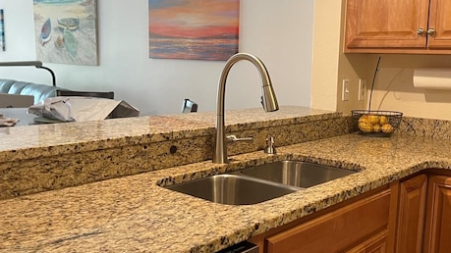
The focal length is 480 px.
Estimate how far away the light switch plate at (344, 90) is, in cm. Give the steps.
Edge pixels: (345, 79), (345, 101)
Actual size ≈ 12.2 cm
Size in the image = 101 - 79 = 22 px
Distance from the camera = focal length * actual size / size in the image = 480 * 12.2 / 22 = 266.2 cm
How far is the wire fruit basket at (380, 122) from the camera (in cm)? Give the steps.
Edge pixels: (352, 121), (400, 123)
Actual size ≈ 26.3 cm
Size in the image = sqrt((400 - 352)^2 + (123 - 121)^2) = 48 px
Distance from the camera = focal length * actual size / size in the image = 480 * 26.3 / 48 = 263.0 cm
